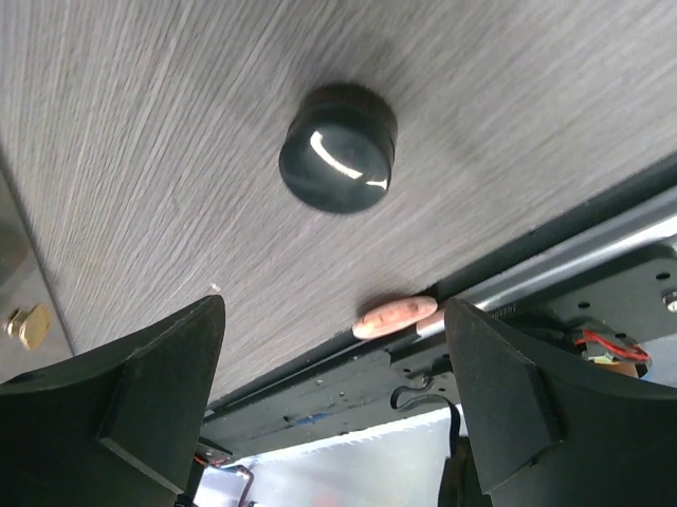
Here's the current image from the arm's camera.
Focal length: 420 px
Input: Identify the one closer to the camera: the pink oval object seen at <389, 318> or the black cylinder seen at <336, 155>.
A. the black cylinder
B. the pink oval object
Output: A. the black cylinder
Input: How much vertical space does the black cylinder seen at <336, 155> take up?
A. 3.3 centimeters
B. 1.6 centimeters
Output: A. 3.3 centimeters
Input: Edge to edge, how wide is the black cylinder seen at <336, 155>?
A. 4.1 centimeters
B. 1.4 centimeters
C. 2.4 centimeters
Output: A. 4.1 centimeters
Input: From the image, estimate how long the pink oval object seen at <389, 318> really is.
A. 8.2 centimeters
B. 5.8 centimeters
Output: B. 5.8 centimeters
